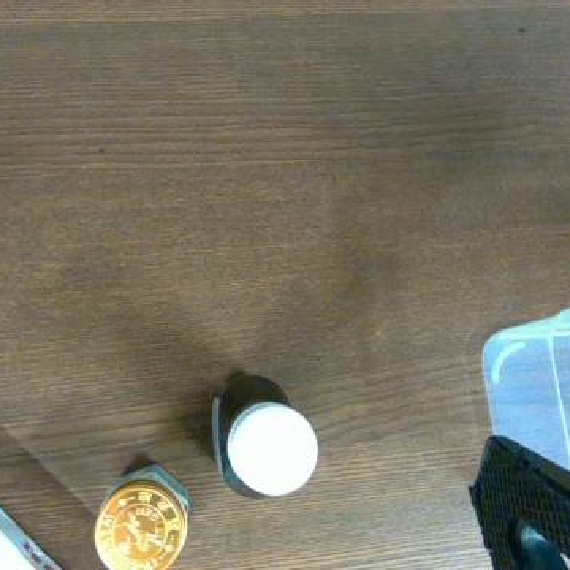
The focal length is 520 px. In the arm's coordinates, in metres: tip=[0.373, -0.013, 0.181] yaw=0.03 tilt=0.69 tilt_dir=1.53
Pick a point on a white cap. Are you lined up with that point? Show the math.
White cap: pixel (271, 436)
Going straight down, the gripper lands at: (208, 429)
Offset right in the picture ≈ 0.020 m
Offset up in the picture ≈ 0.001 m
Picture right, in the arm's axes = (cos(yaw), sin(yaw)) = (cos(0.03), sin(0.03)) = (1.000, 0.030)
Picture up, in the arm's axes = (-sin(yaw), cos(yaw)) = (-0.030, 1.000)
Move = offset right * picture right + offset up * picture up = 0.020 * (1.000, 0.030) + 0.001 * (-0.030, 1.000) = (0.020, 0.002) m
New position = tip + move = (0.373, -0.013) + (0.020, 0.002) = (0.393, -0.011) m
Distance to move = sqrt(0.020^2 + 0.002^2) = 0.02010 m
Lined up (within 0.02 m)? 0.02010 >= 0.02, so no
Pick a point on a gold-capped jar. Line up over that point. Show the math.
Gold-capped jar: pixel (141, 524)
Going straight down, the gripper lands at: (208, 429)
Offset right in the picture ≈ -0.029 m
Offset up in the picture ≈ -0.038 m
Picture right, in the arm's axes = (cos(yaw), sin(yaw)) = (cos(0.03), sin(0.03)) = (1.000, 0.030)
Picture up, in the arm's axes = (-sin(yaw), cos(yaw)) = (-0.030, 1.000)
Move = offset right * picture right + offset up * picture up = -0.029 * (1.000, 0.030) + (-0.038) * (-0.030, 1.000) = (-0.028, -0.039) m
New position = tip + move = (0.373, -0.013) + (-0.028, -0.039) = (0.345, -0.052) m
Distance to move = sqrt((-0.028)^2 + (-0.039)^2) = 0.048 m
Lined up before moving (within 0.02 m)? 0.048 >= 0.02, so no
